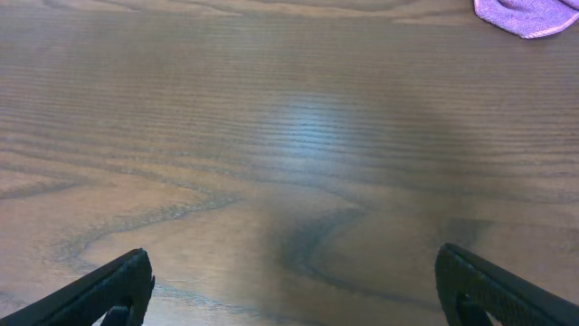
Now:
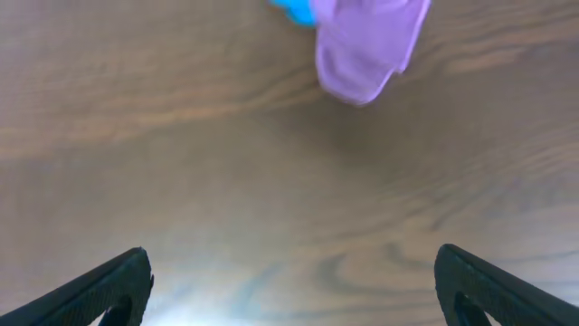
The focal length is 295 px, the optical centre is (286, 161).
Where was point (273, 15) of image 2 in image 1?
out of view
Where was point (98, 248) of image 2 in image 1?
[130, 111]
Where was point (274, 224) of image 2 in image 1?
[382, 146]
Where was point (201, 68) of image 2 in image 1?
out of view
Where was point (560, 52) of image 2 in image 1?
out of view
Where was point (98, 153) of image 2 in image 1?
[177, 19]
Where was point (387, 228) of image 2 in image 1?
[576, 203]
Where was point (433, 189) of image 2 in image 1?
out of view
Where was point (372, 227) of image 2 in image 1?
[546, 194]
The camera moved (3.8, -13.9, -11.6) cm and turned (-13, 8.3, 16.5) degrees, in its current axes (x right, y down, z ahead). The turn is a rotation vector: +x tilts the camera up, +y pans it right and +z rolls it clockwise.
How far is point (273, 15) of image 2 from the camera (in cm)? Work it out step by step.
Same point in image 1: out of view, so can't triangulate
Depth ≈ 38.2 cm
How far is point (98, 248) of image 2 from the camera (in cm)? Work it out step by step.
Same point in image 1: (130, 111)
Lens distortion: small
Corrected for the turn = (130, 111) rotated by (13, -8.3, -16.5) degrees = (41, 92)
Disparity in y = 92 - 248 = -156 px
Pixels from centre = 92 - 161 = -69 px
Depth = (focal length * move down - pixels from centre * move ahead) / disparity = (295 * (-13.9) - (-69) * (-11.6)) / (-156) = (-4100.5 - 800.4) / (-156) = -4900.9 / (-156) = 31.4 cm
